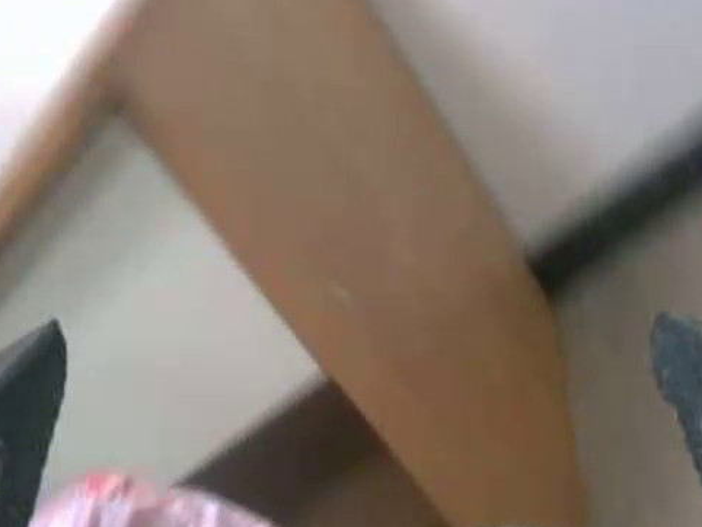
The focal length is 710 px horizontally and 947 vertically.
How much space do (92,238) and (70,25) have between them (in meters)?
0.371

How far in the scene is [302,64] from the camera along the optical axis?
46.2 cm

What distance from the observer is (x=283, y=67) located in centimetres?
44.0

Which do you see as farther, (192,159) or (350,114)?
(350,114)

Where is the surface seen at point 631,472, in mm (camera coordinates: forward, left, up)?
(565, -219, -124)

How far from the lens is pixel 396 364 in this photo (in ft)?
1.352

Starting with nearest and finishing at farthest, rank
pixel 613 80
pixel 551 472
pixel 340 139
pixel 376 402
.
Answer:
pixel 376 402 < pixel 340 139 < pixel 551 472 < pixel 613 80

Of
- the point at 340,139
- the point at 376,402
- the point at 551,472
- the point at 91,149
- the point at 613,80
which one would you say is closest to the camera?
the point at 91,149

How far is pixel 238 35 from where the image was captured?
40.9 centimetres

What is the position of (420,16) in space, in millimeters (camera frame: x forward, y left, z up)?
(625, -58, 159)

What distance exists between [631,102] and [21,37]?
0.564 meters

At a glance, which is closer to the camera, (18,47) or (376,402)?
(376,402)

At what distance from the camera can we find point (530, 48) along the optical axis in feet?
2.067

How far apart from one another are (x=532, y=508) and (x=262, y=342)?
0.754 ft

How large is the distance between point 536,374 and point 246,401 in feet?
0.994

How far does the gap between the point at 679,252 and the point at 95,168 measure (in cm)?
52.3

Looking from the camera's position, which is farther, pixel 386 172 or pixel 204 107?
pixel 386 172

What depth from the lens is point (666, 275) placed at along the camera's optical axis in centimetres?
64.5

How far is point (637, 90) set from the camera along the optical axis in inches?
25.13

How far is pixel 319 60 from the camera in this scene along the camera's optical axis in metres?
0.486

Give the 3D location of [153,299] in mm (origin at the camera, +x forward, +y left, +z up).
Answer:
(363, 104, -14)

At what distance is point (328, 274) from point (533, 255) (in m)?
0.376

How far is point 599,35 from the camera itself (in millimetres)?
621
